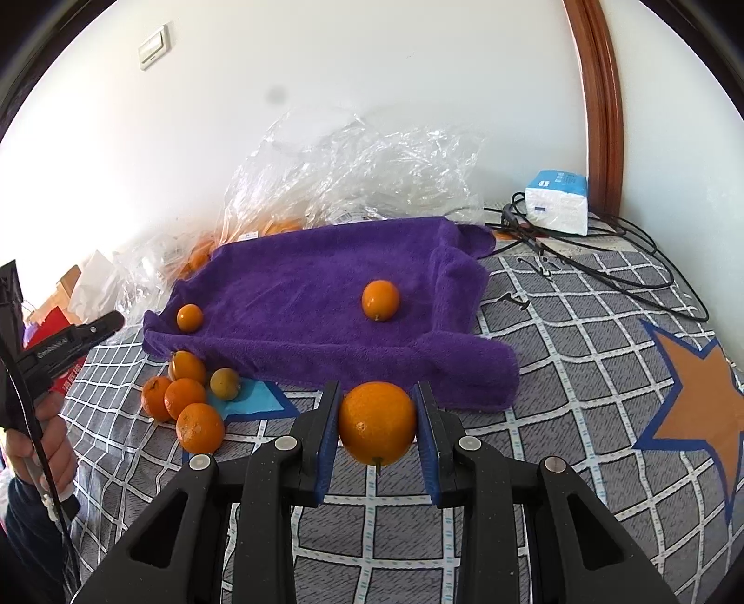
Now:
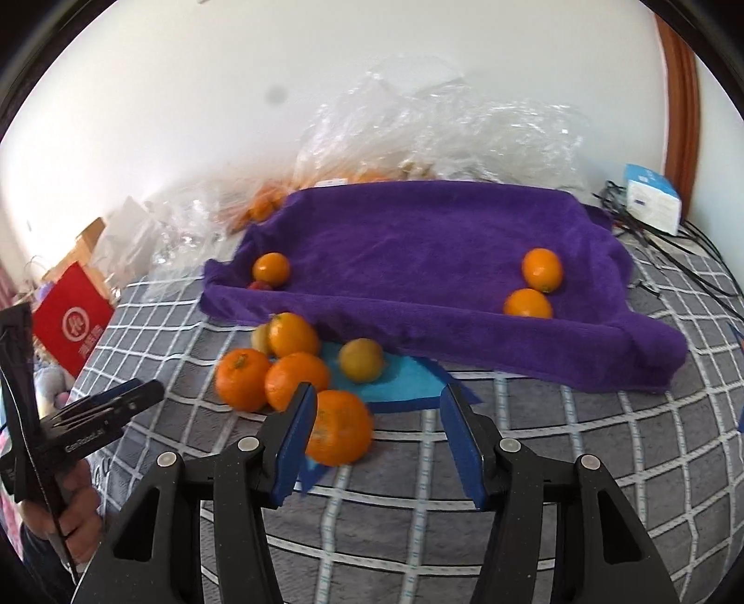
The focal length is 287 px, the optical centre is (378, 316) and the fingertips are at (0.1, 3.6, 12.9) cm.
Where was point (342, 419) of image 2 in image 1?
[196, 421]
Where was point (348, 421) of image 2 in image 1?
[200, 423]
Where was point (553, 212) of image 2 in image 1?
[426, 239]
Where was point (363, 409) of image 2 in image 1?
[218, 417]
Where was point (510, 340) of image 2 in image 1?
[321, 366]
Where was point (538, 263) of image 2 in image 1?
[371, 295]
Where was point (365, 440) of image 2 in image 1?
[216, 439]
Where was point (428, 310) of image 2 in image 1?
[263, 345]
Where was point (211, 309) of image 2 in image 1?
[149, 349]
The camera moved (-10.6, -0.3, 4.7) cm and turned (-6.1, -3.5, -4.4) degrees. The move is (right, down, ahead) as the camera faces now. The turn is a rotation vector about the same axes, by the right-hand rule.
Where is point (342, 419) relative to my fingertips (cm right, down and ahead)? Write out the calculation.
Match in image 1: (196, 421)
Lens distortion: too large to triangulate
Depth by eye ≈ 13.1 cm
Right of the camera ≈ -1.7 cm
Down from the camera ≈ 5.0 cm
Offset = (right, down, depth) - fingertips = (-1.7, 5.0, 13.1) - (0.1, 3.6, 12.9) = (-1.8, 1.4, 0.2) cm
Between the fingers? maybe
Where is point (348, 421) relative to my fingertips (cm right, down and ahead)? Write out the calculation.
Match in image 1: (200, 423)
Lens distortion: too large to triangulate
Depth by eye ≈ 13.2 cm
Right of the camera ≈ -1.4 cm
Down from the camera ≈ 5.1 cm
Offset = (right, down, depth) - fingertips = (-1.4, 5.1, 13.2) - (0.1, 3.6, 12.9) = (-1.5, 1.5, 0.3) cm
Between the fingers? maybe
